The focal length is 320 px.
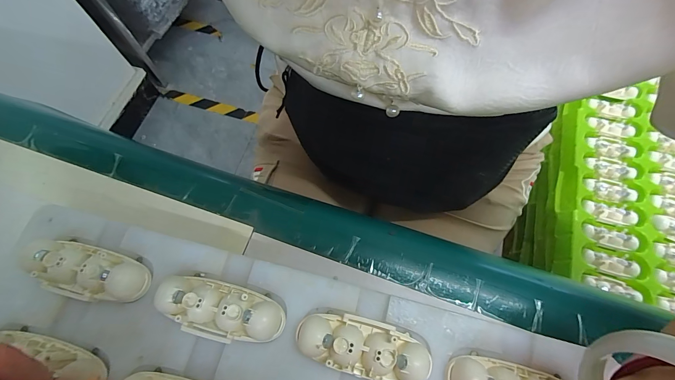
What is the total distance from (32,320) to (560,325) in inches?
11.01

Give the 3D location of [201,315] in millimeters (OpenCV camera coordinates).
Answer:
(-65, 60, 156)

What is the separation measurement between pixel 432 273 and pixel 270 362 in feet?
0.33

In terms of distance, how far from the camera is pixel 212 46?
1.34 m

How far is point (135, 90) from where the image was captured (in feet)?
3.73

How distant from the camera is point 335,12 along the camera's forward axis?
20.2cm

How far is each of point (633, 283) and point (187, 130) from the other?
49.78 inches

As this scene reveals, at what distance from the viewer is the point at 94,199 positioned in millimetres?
202

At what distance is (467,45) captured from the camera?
0.632ft

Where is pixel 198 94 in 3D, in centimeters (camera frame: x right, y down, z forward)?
(-52.8, -36.4, 124.6)

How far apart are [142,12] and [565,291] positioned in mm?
1240

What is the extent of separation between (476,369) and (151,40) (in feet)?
4.41

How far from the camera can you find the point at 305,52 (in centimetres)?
20.3

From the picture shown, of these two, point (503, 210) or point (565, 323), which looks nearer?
point (565, 323)

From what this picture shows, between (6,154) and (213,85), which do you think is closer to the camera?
(6,154)

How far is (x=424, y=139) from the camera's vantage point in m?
0.28

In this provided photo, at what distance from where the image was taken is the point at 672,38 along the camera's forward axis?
136mm

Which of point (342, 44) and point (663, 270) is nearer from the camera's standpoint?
point (342, 44)

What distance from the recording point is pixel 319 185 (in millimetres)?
377

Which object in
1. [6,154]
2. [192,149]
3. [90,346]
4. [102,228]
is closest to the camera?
[90,346]

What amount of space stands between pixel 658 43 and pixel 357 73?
0.14m

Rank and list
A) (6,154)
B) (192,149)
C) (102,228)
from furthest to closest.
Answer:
(192,149) → (6,154) → (102,228)

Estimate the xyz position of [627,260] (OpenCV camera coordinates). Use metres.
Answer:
(0.322, 0.078, 0.354)
